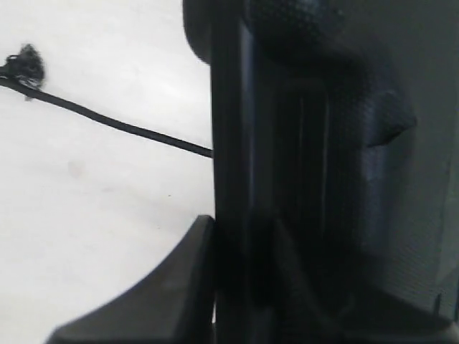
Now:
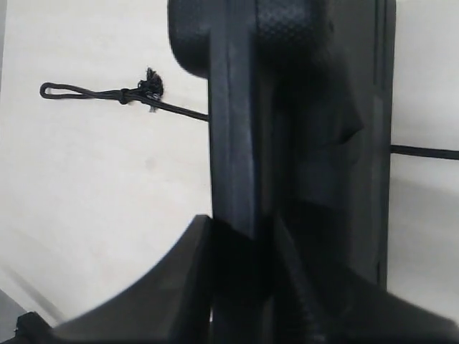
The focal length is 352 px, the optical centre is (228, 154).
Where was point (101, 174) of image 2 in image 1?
[14, 189]
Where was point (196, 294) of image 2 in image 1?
on the gripper
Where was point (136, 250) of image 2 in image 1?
[71, 289]
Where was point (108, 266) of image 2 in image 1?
[21, 313]
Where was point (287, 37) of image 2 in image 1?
moved
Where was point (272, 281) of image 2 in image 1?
on the gripper
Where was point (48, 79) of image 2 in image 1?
out of view
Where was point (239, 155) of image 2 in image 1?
moved
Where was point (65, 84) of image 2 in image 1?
out of view
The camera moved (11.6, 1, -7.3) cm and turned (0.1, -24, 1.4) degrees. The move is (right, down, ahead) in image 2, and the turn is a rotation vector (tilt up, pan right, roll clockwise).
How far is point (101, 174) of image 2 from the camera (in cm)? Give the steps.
Same point in image 1: (14, 189)
Lens distortion: small
Without the rotation = (14, 189) rotated by (-0.1, 24, -1.4) degrees = (184, 188)
Parallax in x = 184 - 101 = 83 px
Pixels from centre = 184 - 228 = -44 px
Depth = (focal length · move right - pixels from centre · move ahead) / parallax = (352 · 11.6 - (-44) · (-7.3)) / 83 = (4083.2 - 321.2) / 83 = 3762 / 83 = 45.3 cm
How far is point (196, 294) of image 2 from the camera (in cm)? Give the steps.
Same point in image 1: it moves with the camera, so can't triangulate
Depth ≈ 6.8 cm
